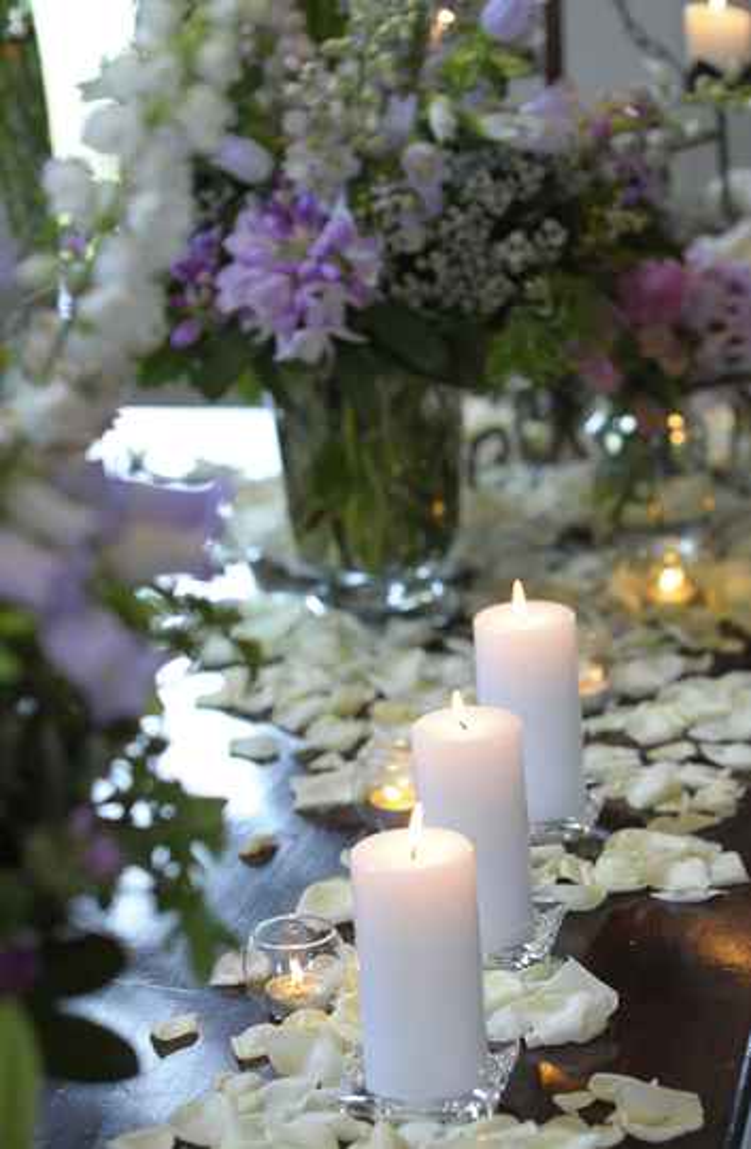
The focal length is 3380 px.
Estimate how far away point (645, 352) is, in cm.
276.0
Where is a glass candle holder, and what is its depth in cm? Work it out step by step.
Location: (298, 962)
Opposite edges: (294, 913), (303, 1007)
Apparent size = sqrt((303 - 294)**2 + (1007 - 913)**2) = 94 px
Actual size ~ 5.5 cm
Distance = focal length * actual size / apparent size = 3380 * 5.5 / 94 = 197.8 cm
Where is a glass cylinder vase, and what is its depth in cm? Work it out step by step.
Location: (373, 486)
Opposite edges: (358, 381), (390, 611)
Apparent size = sqrt((390 - 358)**2 + (611 - 381)**2) = 232 px
Actual size ~ 18.8 cm
Distance = focal length * actual size / apparent size = 3380 * 18.8 / 232 = 273.9 cm
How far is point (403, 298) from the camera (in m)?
2.601
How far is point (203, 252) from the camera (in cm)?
254.8
